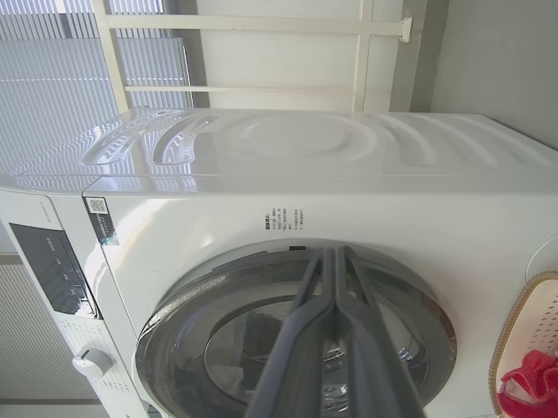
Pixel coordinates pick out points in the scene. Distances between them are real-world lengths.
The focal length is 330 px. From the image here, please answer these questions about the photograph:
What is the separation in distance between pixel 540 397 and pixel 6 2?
157.9 centimetres

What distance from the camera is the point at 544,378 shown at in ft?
1.178

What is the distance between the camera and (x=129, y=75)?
1.100 metres

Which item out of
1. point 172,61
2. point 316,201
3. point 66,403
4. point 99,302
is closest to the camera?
point 316,201

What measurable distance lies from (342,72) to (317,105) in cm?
13.7

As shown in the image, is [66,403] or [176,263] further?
[66,403]

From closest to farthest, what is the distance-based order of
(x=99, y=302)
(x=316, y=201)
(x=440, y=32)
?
(x=316, y=201)
(x=99, y=302)
(x=440, y=32)

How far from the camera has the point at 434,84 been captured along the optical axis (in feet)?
3.028

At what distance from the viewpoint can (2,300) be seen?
159.1 centimetres

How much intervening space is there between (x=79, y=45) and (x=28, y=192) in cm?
92.3

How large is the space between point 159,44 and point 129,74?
0.477 feet

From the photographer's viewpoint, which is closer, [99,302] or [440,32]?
[99,302]

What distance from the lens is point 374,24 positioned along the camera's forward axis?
3.069ft

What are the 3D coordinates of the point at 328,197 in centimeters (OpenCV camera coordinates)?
(5.3, -1.2, 34.1)

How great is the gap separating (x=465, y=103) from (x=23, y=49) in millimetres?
1338

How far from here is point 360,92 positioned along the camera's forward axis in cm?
104.1

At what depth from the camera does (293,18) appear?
96.7 centimetres

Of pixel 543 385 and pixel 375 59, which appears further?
pixel 375 59

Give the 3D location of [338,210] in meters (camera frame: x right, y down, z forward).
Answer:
(0.064, 0.002, 0.345)

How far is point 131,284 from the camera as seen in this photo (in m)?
0.410

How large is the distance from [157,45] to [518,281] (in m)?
1.136

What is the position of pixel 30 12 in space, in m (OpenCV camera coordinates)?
(-0.753, -0.596, 1.030)

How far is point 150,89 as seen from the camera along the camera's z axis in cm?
109.0
